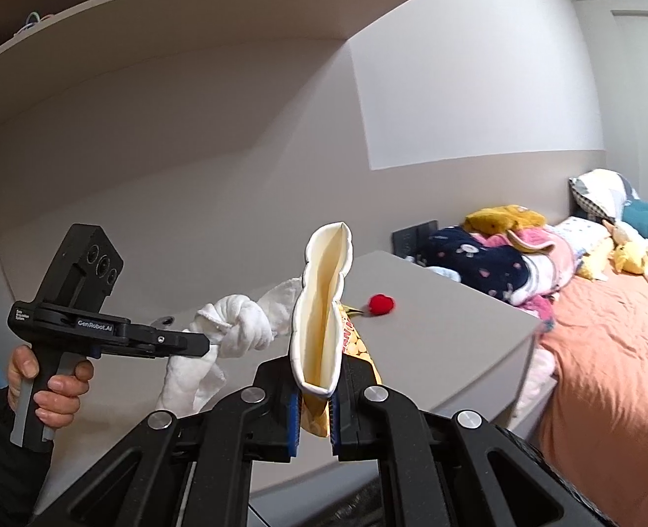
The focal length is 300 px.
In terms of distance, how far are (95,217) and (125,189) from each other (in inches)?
3.73

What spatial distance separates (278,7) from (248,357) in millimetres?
607

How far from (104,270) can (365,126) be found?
0.674 meters

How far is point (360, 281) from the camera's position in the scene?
66.4 centimetres

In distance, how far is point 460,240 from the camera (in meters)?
0.739

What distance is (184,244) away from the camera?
620 mm

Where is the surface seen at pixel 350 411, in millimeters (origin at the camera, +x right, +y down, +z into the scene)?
(7, 41, 76)

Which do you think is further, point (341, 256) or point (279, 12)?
point (279, 12)

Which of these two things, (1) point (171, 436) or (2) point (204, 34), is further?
(2) point (204, 34)

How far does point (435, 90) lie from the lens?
767 millimetres

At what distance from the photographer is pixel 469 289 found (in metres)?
0.542

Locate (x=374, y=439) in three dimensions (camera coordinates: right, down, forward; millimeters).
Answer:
(13, 45, 67)

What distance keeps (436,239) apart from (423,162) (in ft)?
0.750

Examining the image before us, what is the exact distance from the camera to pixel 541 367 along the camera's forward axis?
0.609 m

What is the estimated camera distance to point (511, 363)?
380mm

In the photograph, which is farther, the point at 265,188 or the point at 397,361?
the point at 265,188

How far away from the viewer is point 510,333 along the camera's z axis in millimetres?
393
